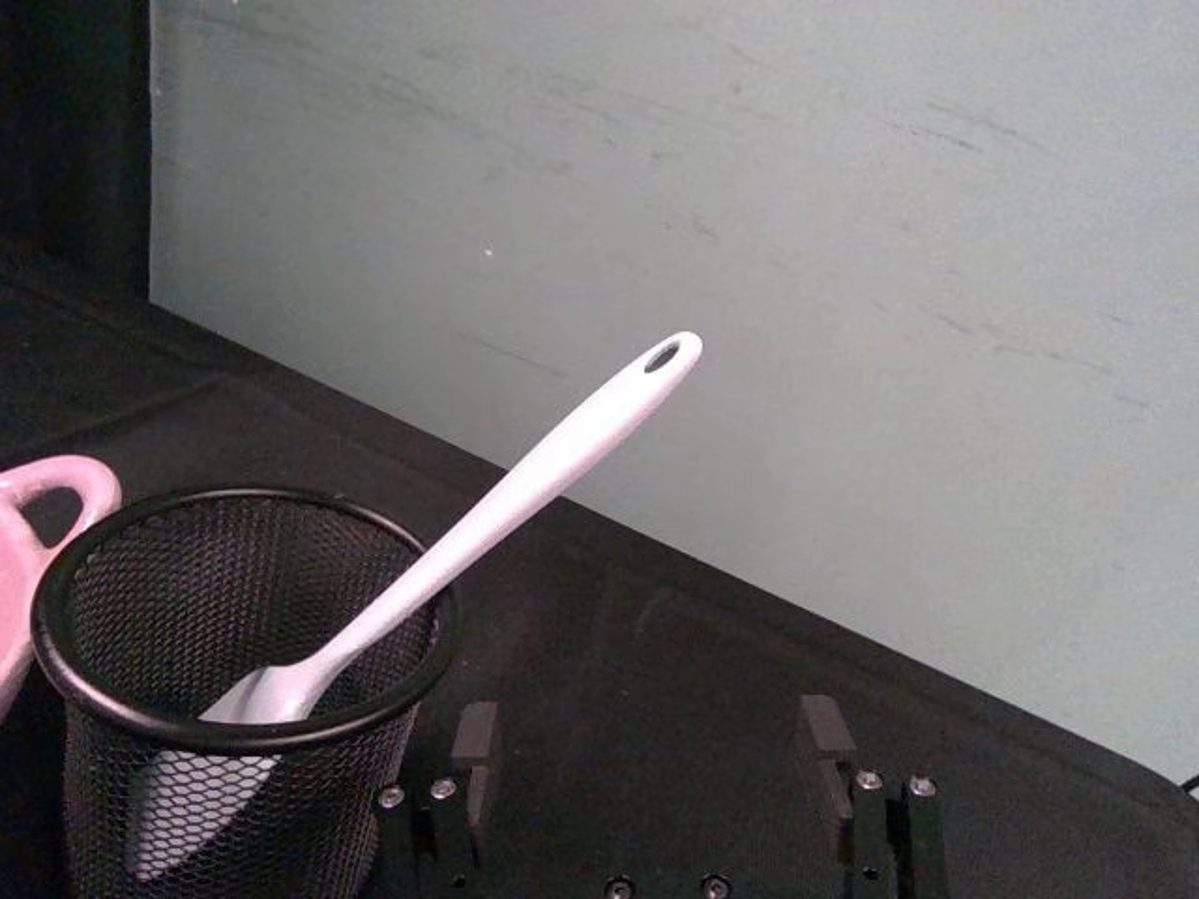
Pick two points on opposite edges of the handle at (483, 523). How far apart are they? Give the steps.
Actual span ~ 12.6 cm
Edge pixels: (322, 663), (698, 338)
Apparent span = sqrt((698 - 322)**2 + (663 - 338)**2) = 497 px
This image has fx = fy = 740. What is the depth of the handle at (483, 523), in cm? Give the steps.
Depth = focal length * actual span / apparent span = 740 * 12.6 / 497 = 18.8 cm
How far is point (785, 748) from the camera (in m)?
0.341
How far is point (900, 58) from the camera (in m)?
0.571
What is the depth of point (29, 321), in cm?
42.5
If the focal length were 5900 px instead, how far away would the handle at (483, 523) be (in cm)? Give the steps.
Depth = focal length * actual span / apparent span = 5900 * 12.6 / 497 = 149.6 cm
